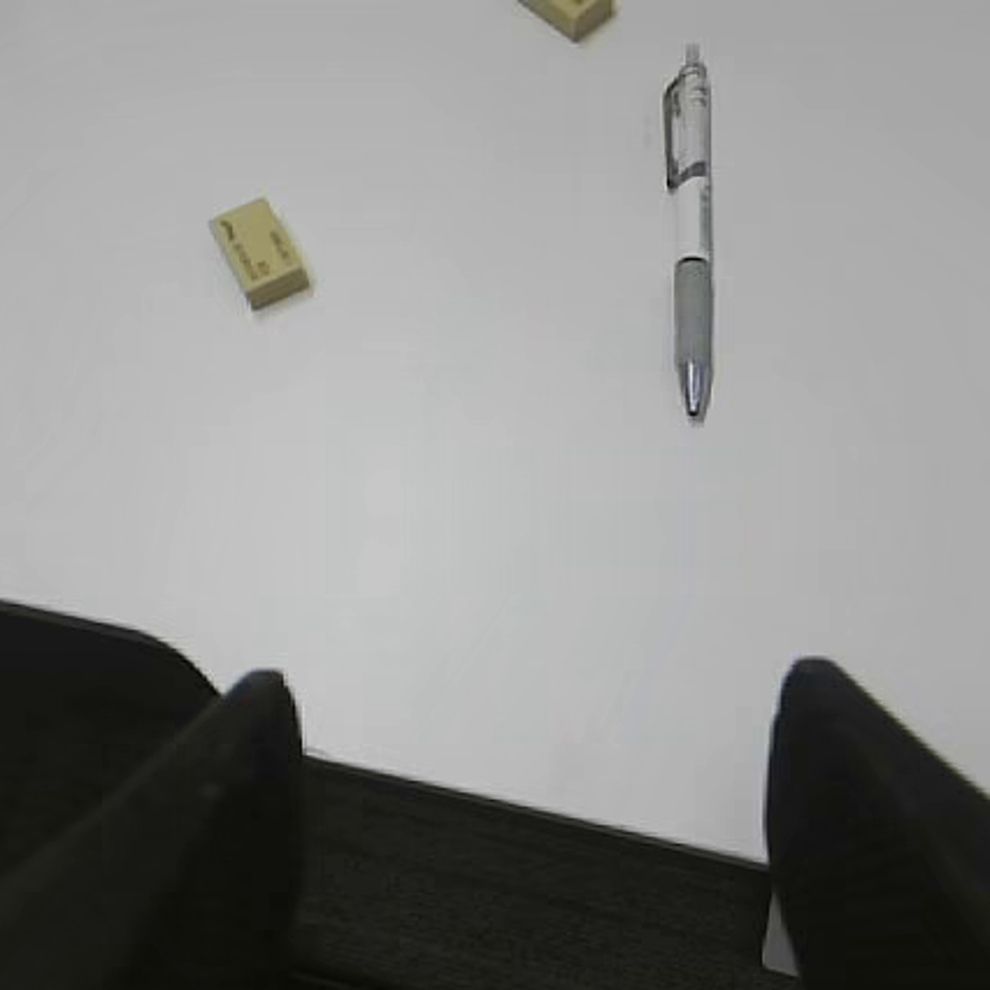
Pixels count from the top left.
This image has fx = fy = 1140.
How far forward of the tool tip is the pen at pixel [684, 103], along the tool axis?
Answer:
32.2 centimeters
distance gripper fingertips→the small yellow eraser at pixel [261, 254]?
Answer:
29.5 centimeters
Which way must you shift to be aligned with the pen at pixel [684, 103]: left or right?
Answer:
Right
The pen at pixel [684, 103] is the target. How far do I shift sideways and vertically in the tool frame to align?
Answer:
Right by 5.6 centimeters, then up by 3.9 centimeters
